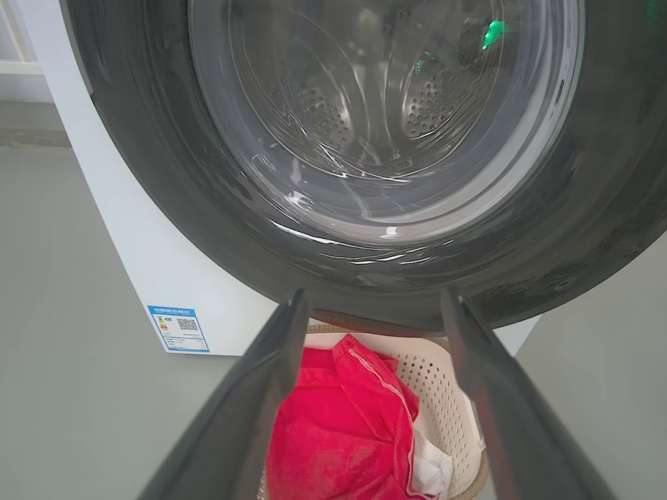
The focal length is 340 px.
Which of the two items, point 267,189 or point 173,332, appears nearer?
point 267,189

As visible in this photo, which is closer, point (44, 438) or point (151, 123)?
point (151, 123)

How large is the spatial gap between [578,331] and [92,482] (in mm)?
869

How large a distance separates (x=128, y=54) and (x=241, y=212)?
167 mm

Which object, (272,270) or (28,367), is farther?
(28,367)

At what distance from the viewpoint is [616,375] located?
0.577 metres

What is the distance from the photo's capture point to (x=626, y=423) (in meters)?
0.505

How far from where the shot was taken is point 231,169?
1.197 ft

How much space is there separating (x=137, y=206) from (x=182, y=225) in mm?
75

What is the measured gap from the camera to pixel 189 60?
31.6cm

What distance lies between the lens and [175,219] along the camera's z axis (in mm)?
381

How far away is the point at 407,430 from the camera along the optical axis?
1.320 ft

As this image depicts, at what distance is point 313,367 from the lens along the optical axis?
465mm

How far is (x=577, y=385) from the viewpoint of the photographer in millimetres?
565

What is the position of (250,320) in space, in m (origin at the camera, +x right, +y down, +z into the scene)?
(-0.122, 0.106, 0.531)

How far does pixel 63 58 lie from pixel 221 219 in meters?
0.195

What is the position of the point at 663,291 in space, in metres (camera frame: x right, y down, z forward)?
(0.846, 0.109, 0.754)

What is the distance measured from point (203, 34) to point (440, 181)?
0.276 m

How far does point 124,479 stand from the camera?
0.477 metres

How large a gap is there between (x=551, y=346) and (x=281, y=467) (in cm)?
54.7

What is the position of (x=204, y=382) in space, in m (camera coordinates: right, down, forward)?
(-0.208, 0.218, 0.585)
